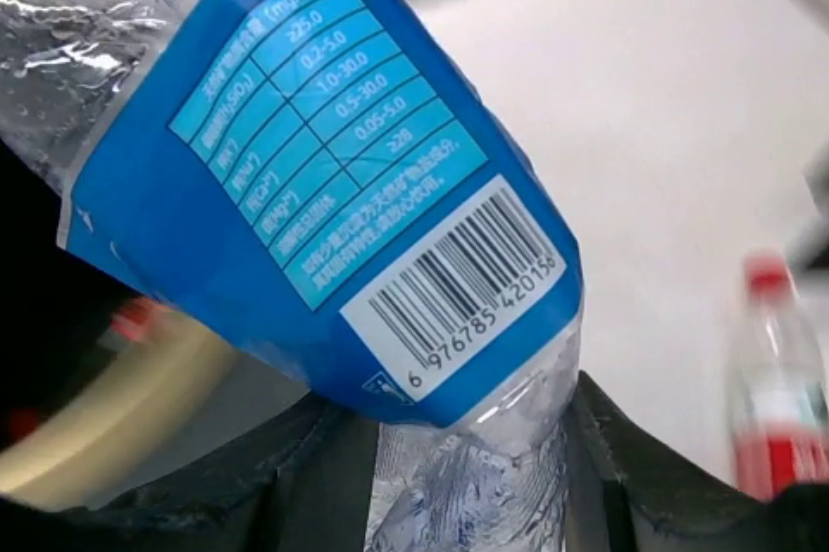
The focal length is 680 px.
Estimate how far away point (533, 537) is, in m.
0.134
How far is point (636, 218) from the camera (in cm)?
57.0
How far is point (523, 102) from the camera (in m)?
0.620
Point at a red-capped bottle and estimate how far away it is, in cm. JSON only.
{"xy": [781, 432], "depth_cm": 43.4}
